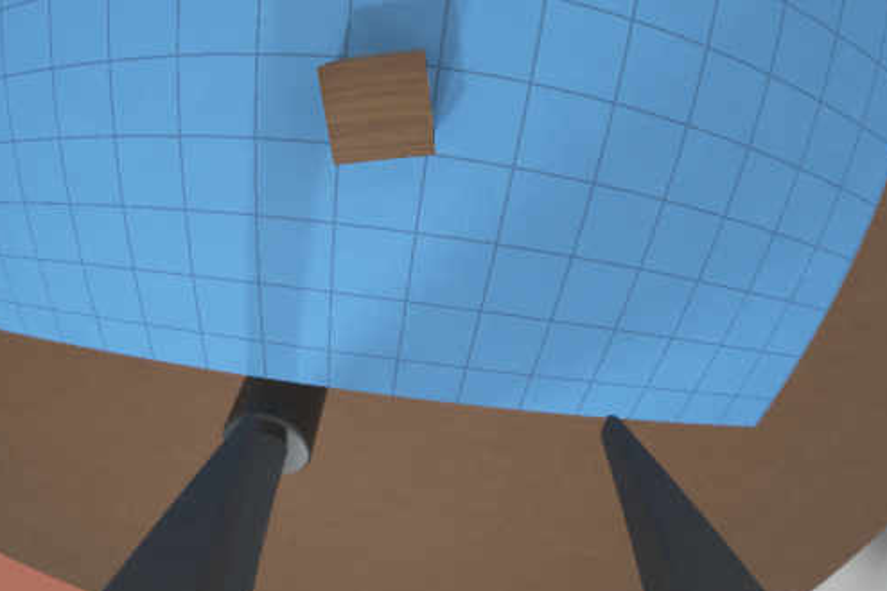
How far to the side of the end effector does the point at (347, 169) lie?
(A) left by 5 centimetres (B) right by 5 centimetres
(A) left by 5 centimetres
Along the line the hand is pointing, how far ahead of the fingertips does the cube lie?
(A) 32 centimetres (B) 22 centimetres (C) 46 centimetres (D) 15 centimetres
(D) 15 centimetres
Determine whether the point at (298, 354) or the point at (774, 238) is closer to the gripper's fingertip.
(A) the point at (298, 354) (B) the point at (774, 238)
(A) the point at (298, 354)
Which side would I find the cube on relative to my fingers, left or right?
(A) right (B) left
(B) left
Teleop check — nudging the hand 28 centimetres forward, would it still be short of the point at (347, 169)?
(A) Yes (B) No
(B) No
